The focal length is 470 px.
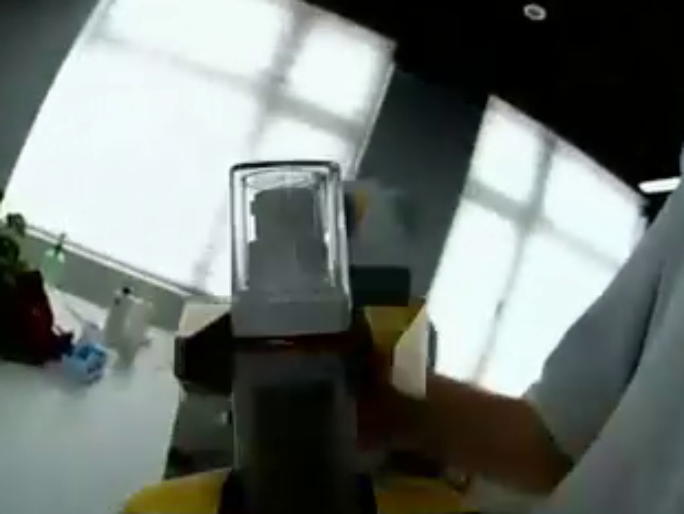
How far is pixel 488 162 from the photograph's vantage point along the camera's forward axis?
2858 mm

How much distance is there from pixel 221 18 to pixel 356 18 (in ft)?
2.686

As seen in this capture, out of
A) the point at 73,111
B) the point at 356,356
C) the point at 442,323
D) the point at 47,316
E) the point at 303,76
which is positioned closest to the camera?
the point at 356,356

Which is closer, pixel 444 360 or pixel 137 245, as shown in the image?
pixel 137 245

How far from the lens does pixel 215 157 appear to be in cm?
240.3

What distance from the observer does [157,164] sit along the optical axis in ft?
7.575

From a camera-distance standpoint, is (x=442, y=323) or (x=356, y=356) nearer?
(x=356, y=356)

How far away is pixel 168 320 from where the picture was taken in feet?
7.504

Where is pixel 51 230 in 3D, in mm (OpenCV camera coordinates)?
(-1540, -146, 2142)

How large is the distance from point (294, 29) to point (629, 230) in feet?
9.682

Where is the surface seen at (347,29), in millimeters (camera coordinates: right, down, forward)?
(59, -1379, 2604)

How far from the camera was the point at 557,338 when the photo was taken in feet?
10.089

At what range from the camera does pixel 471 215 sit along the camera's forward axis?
2.829 m

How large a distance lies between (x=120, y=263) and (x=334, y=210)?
2423mm

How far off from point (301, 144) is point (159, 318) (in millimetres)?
1220

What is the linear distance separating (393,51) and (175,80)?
1332 millimetres

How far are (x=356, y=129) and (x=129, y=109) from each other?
128.9 cm

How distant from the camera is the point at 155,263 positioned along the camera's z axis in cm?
232.5

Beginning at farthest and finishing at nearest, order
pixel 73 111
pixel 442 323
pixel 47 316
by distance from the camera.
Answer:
pixel 442 323 → pixel 73 111 → pixel 47 316

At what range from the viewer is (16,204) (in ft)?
6.784

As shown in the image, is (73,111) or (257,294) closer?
(257,294)

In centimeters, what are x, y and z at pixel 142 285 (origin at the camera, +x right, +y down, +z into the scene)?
(-102.6, 14.8, 224.8)

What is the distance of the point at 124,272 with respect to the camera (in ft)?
7.332
